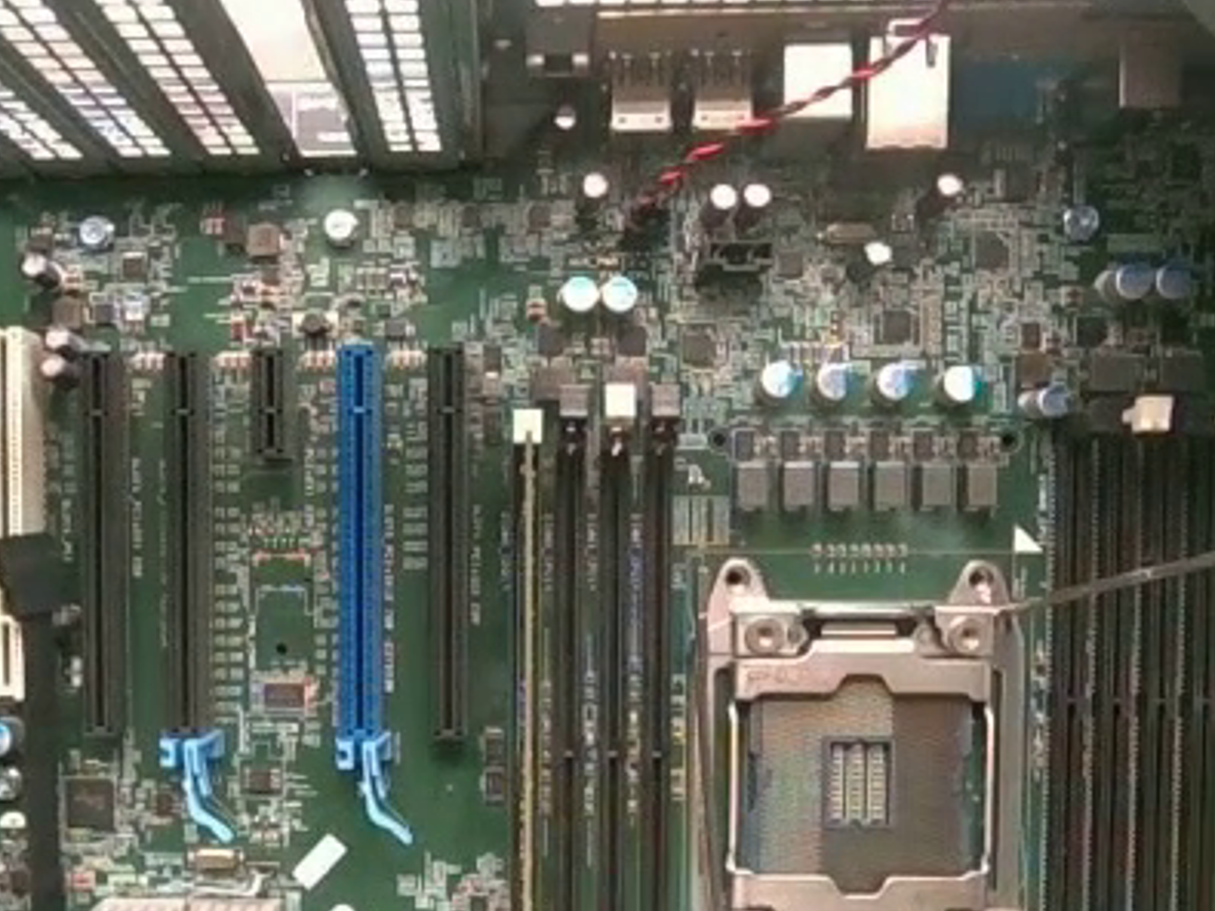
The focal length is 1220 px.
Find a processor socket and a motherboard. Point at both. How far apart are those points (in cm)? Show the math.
Processor socket: at (859, 730), depth ≈ 28.0 cm
Motherboard: at (579, 561), depth ≈ 27.9 cm
Offset across the image ≈ 7.6 cm
Depth offset = 28.0 - 27.9 = 0.1 cm
Straight-line distance = √(offset across the image² + depth offset²) = √(7.6² + 0.1²) = 7.6 cm
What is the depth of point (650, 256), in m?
0.281
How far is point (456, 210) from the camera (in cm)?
28.3
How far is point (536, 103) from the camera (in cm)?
27.6
